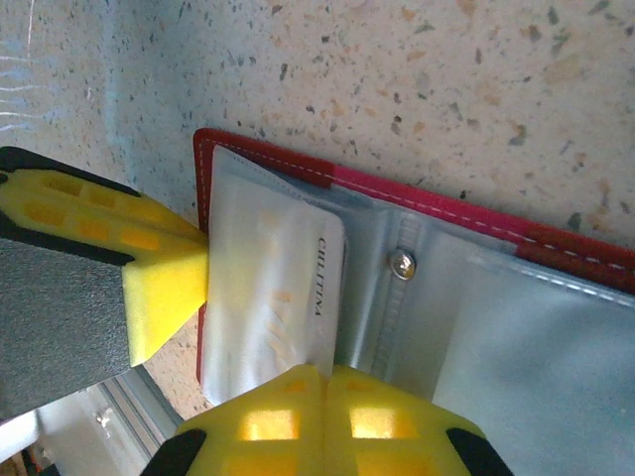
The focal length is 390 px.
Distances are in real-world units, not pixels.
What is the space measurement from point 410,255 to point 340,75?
43mm

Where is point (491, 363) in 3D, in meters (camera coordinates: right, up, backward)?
(0.033, -0.023, -0.074)

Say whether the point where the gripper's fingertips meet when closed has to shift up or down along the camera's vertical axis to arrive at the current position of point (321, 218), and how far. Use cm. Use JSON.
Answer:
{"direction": "up", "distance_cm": 4.0}

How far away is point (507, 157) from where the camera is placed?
0.227 feet

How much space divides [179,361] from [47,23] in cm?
18.0

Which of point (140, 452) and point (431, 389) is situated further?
point (140, 452)

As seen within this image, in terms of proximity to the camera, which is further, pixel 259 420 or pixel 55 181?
pixel 55 181

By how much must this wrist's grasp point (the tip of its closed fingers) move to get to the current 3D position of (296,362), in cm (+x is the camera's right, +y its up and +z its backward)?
(-0.7, 0.3, -0.9)

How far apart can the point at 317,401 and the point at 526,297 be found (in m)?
0.042

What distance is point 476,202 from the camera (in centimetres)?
7.5

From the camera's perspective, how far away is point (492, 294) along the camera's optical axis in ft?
0.235

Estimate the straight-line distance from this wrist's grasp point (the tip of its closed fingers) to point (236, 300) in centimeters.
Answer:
3.9

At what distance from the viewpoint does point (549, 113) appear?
6.3 cm

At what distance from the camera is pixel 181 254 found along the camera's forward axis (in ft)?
0.368

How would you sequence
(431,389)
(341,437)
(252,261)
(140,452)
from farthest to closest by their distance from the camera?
(140,452)
(252,261)
(431,389)
(341,437)

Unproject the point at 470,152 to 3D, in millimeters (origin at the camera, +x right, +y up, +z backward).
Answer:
(29, 17, -73)

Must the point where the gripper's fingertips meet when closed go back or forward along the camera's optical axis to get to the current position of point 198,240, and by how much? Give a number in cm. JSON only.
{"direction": "forward", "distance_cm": 3.1}

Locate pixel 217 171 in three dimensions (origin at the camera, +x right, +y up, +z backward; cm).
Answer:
(-2.9, 2.0, -11.2)

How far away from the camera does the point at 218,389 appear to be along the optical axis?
137mm

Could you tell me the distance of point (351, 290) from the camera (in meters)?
0.092

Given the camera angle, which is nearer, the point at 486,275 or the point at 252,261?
the point at 486,275

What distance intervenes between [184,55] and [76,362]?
0.097 metres

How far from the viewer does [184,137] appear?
13.6cm

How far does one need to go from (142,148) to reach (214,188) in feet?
0.214

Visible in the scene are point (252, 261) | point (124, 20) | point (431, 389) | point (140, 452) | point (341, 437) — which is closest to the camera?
point (341, 437)

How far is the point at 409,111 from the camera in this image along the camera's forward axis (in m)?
0.079

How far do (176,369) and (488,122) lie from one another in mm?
185
